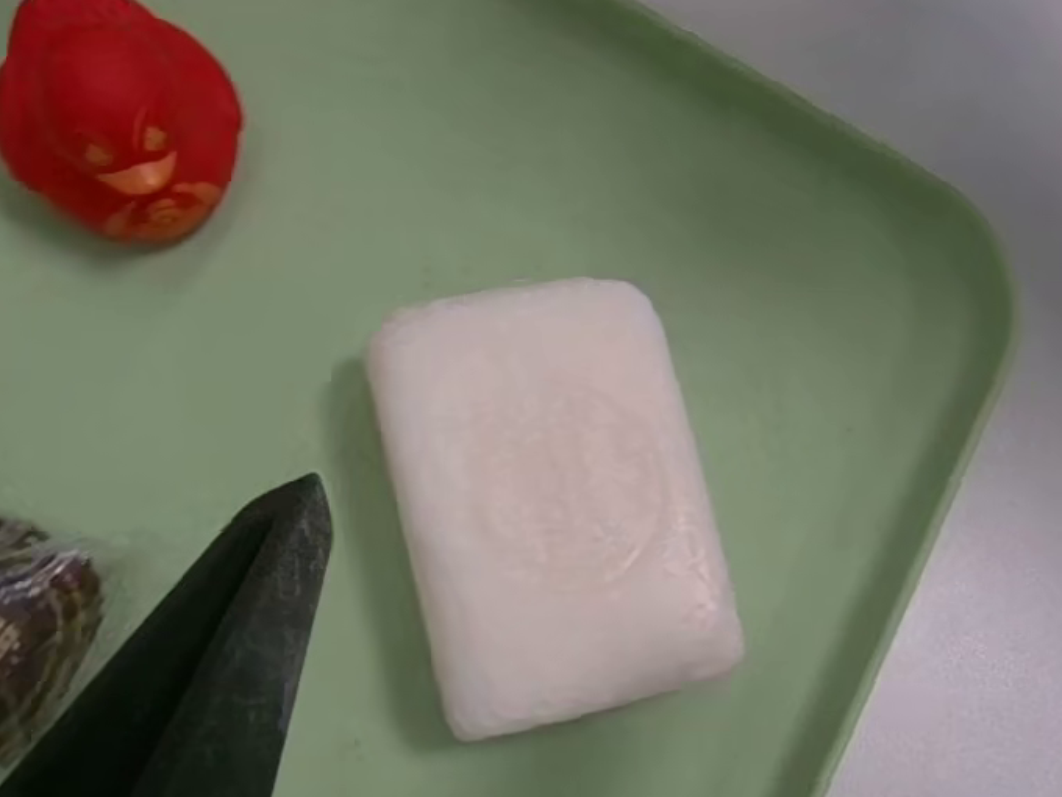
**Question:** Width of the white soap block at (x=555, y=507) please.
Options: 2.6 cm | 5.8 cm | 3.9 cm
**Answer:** 5.8 cm

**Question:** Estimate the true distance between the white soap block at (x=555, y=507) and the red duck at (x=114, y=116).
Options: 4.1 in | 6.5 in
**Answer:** 4.1 in

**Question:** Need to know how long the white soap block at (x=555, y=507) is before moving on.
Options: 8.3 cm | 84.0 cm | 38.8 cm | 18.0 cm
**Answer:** 8.3 cm

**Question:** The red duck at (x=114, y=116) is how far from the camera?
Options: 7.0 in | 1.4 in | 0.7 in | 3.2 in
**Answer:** 7.0 in

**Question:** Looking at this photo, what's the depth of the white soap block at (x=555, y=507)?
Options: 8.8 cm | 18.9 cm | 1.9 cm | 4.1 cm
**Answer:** 18.9 cm

